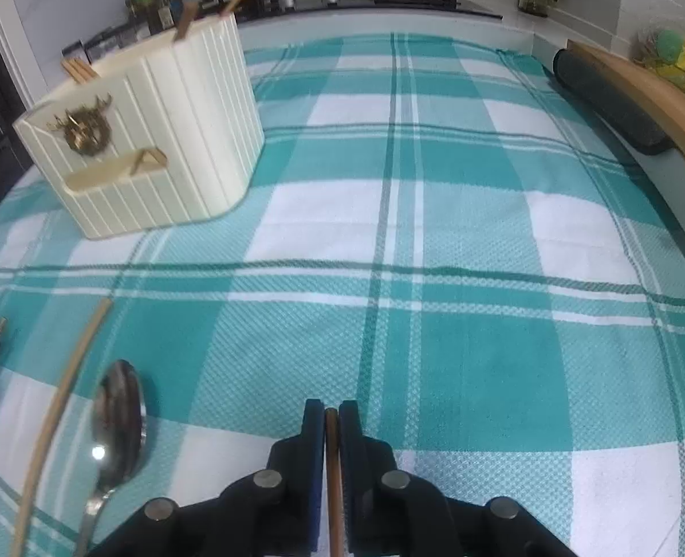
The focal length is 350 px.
depth check: the surface at x=523, y=126 vs the surface at x=258, y=430, which is farther The surface at x=523, y=126 sits farther back.
I'd like the distance from the camera to the surface at x=430, y=317. Roughly 0.166 m.
Along the optical axis, what's the offset from the surface at x=147, y=392 to the surface at x=188, y=286? Close to 0.042 m.
Need depth of the surface at x=487, y=298 from the camera. It's roughly 0.170 m from the lens.
What's the camera depth reading for the surface at x=165, y=372? Approximately 0.159 m.
So how far is the surface at x=523, y=126 from the surface at x=165, y=372? It comes to 0.353 m.
